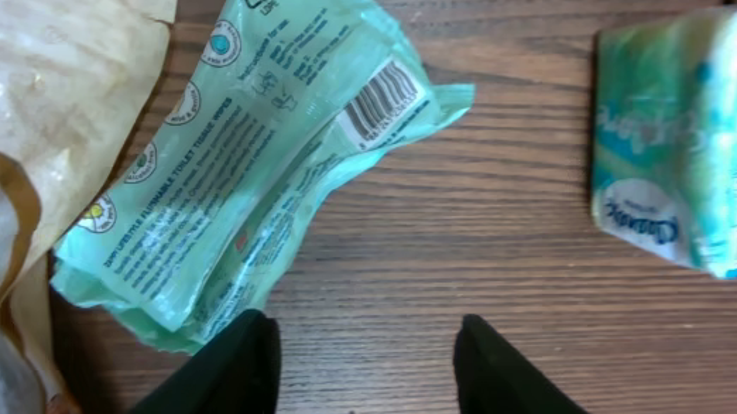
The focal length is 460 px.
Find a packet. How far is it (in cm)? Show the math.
Pixel: (698, 71)
Edges: (691, 266), (703, 11)
Span in pixels = √((703 − 691)² + (266 − 11)²) = 255 px
Physical span ≈ 7.4 cm
Depth = focal length × physical span / span in pixels = 460 × 7.4 / 255 = 13.3 cm
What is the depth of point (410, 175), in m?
0.168
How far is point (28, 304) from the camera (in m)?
0.141
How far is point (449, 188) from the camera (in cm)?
17.1
